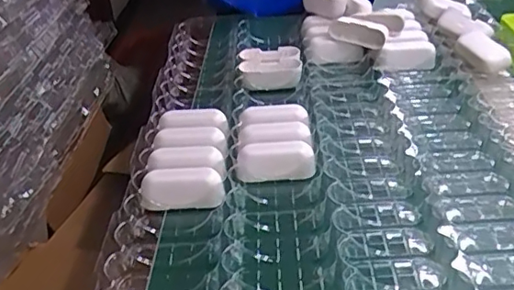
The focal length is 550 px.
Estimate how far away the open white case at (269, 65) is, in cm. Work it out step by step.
Edge pixels: (237, 67), (302, 67)
True span ≈ 7.0 cm
Apparent span = 302 − 237 = 65 px
Distance from the camera = focal length × true span / apparent span = 550 × 7.0 / 65 = 59.2 cm
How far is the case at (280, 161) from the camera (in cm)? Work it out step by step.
Edge pixels: (235, 164), (315, 159)
True span ≈ 6.6 cm
Apparent span = √((315 − 235)² + (164 − 159)²) = 80 px
Distance from the camera = focal length × true span / apparent span = 550 × 6.6 / 80 = 45.4 cm
